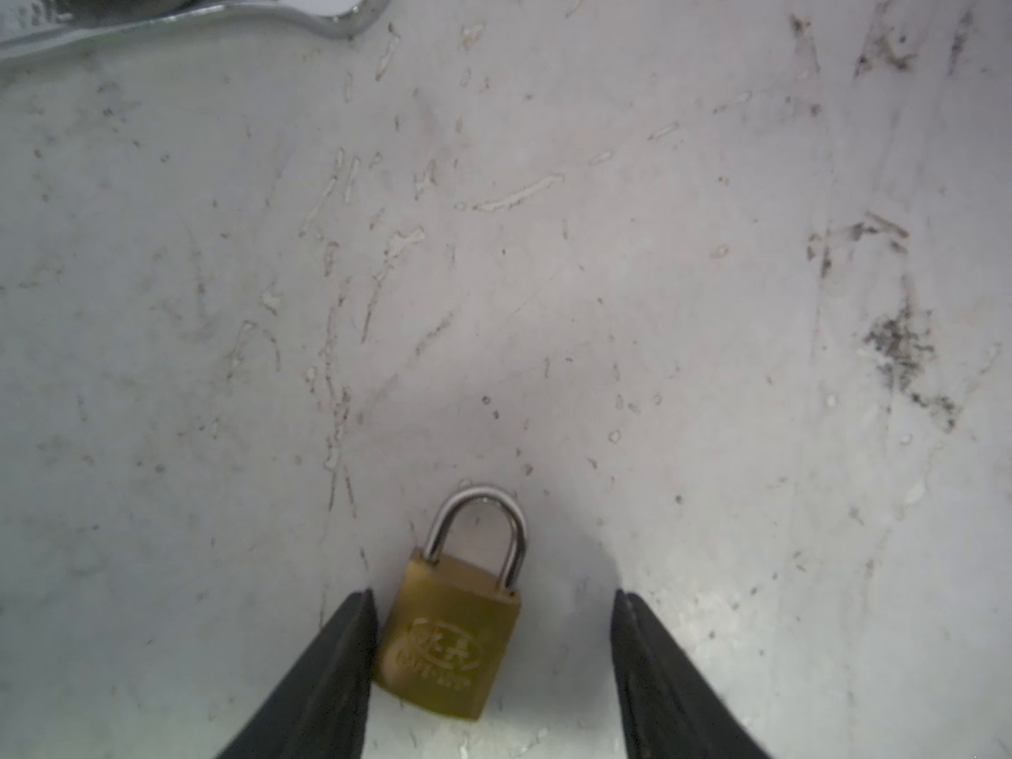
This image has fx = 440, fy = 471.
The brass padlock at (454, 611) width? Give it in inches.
~1.0 inches
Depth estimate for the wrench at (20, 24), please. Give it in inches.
~3.8 inches
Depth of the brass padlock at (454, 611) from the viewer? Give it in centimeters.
~8.8 centimeters
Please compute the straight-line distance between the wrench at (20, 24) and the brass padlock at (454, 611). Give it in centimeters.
~14.9 centimeters
